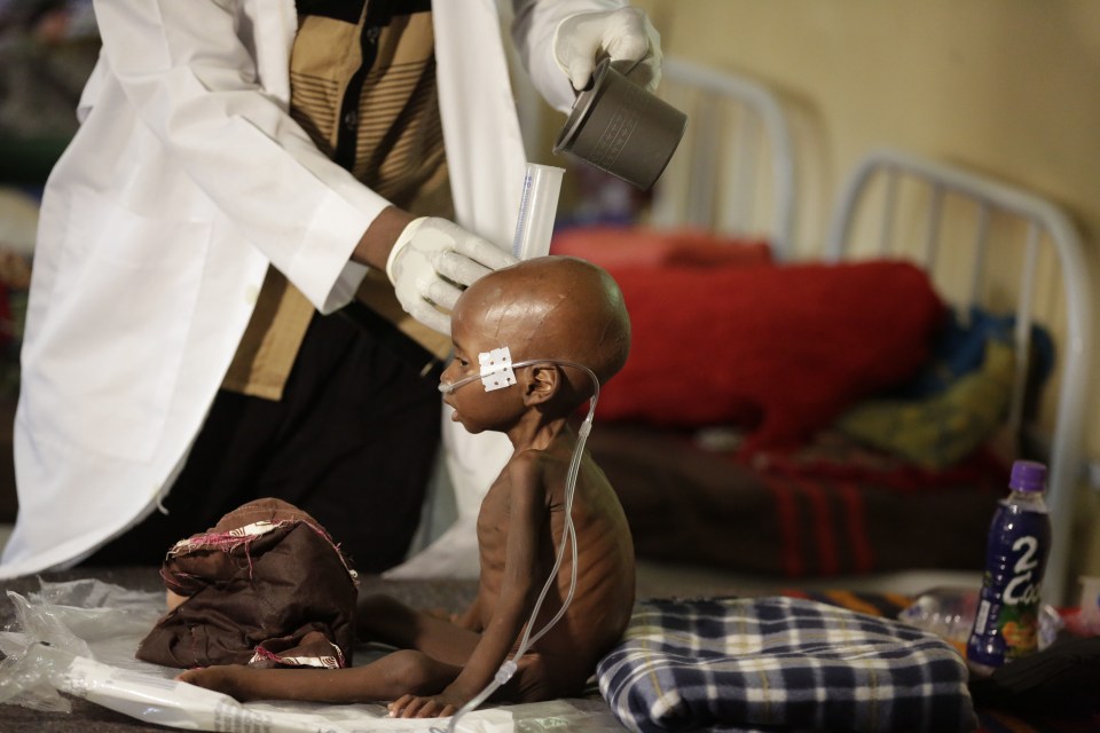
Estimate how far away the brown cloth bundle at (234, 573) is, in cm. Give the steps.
Edge pixels: (160, 574), (358, 575)
True size ≈ 17.4 cm
Size in pixels = √((358 - 160)² + (575 - 574)²) = 198 px
Focal length ≈ 2360 px
Distance from the camera = focal length · true size / size in pixels = 2360 · 17.4 / 198 = 207.4 cm
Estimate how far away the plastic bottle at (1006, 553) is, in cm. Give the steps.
Edge pixels: (1034, 461), (994, 670)
True size ≈ 20.5 cm
Size in pixels = √((1034 - 994)² + (670 - 461)²) = 213 px
Distance from the camera = focal length · true size / size in pixels = 2360 · 20.5 / 213 = 227.1 cm
